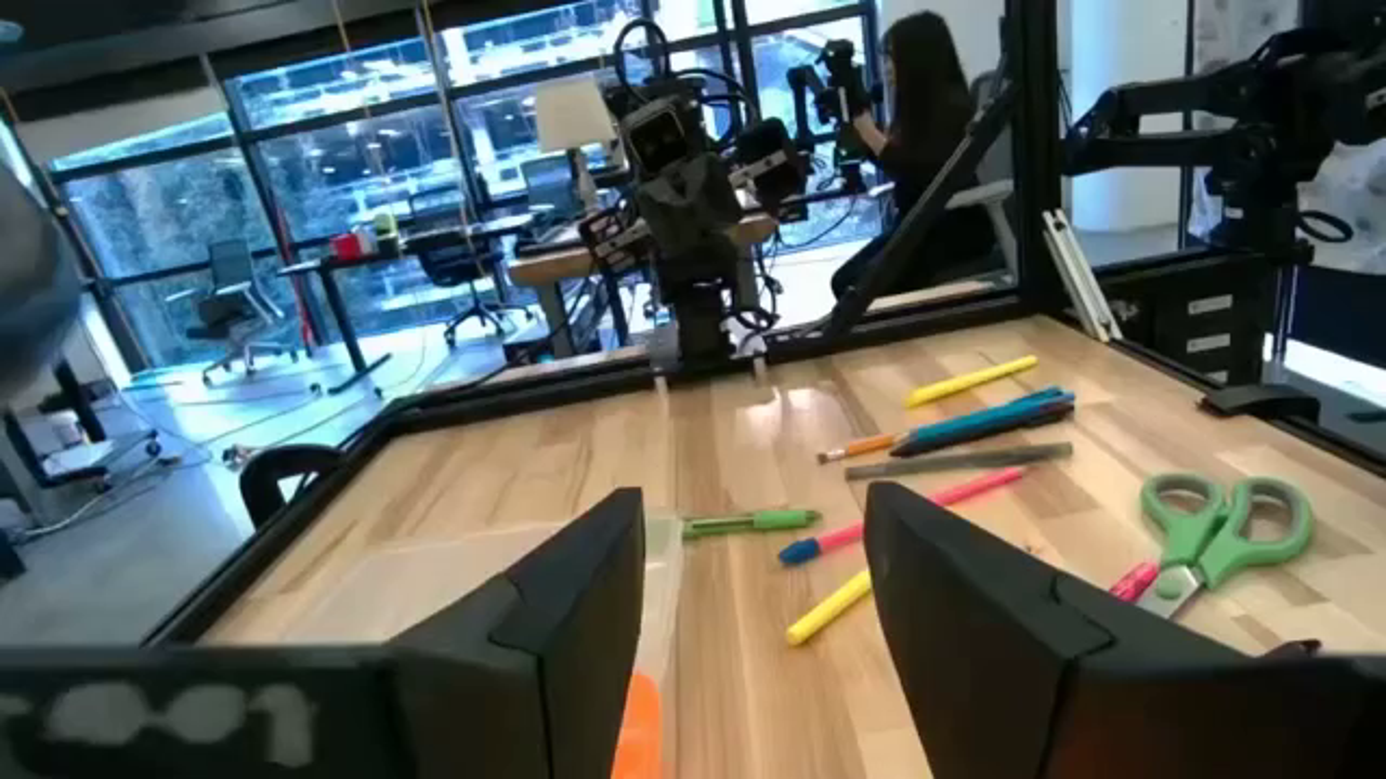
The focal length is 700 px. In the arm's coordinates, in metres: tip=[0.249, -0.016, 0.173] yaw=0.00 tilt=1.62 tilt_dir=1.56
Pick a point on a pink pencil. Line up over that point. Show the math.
Pink pencil: pixel (811, 548)
Spot straight below the gripper: below the picture
Gap right in the picture ~ 0.025 m
Gap up in the picture ~ 0.276 m
Picture right, in the arm's axes = (cos(yaw), sin(yaw)) = (cos(0.00), sin(0.00)) = (1.000, 0.000)
Picture up, in the arm's axes = (-sin(yaw), cos(yaw)) = (0.000, 1.000)
Move = gap right * picture right + gap up * picture up = 0.025 * (1.000, 0.000) + 0.276 * (0.000, 1.000) = (0.025, 0.276) m
Goal = tip + move = (0.249, -0.016) + (0.025, 0.276) = (0.274, 0.260) m
Distance to move = sqrt(0.025**2 + 0.276**2) = 0.277 m
Already lined up (within 0.02 m)? 0.277 >= 0.02, so no
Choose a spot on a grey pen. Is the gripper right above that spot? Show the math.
Grey pen: pixel (1012, 455)
Spot straight below the gripper: below the picture
Gap right in the picture ~ 0.176 m
Gap up in the picture ~ 0.349 m
Picture right, in the arm's axes = (cos(yaw), sin(yaw)) = (cos(0.00), sin(0.00)) = (1.000, 0.000)
Picture up, in the arm's axes = (-sin(yaw), cos(yaw)) = (0.000, 1.000)
Move = gap right * picture right + gap up * picture up = 0.176 * (1.000, 0.000) + 0.349 * (0.000, 1.000) = (0.176, 0.349) m
Goal = tip + move = (0.249, -0.016) + (0.176, 0.349) = (0.425, 0.333) m
Distance to move = sqrt(0.176**2 + 0.349**2) = 0.391 m
Lined up (within 0.02 m)? 0.391 >= 0.02, so no
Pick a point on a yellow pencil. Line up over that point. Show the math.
Yellow pencil: pixel (850, 593)
Spot straight below the gripper: below the picture
Gap right in the picture ~ 0.039 m
Gap up in the picture ~ 0.227 m
Picture right, in the arm's axes = (cos(yaw), sin(yaw)) = (cos(0.00), sin(0.00)) = (1.000, 0.000)
Picture up, in the arm's axes = (-sin(yaw), cos(yaw)) = (0.000, 1.000)
Move = gap right * picture right + gap up * picture up = 0.039 * (1.000, 0.000) + 0.227 * (0.000, 1.000) = (0.039, 0.227) m
Goal = tip + move = (0.249, -0.016) + (0.039, 0.227) = (0.288, 0.211) m
Distance to move = sqrt(0.039**2 + 0.227**2) = 0.230 m
Already lined up (within 0.02 m)? 0.230 >= 0.02, so no
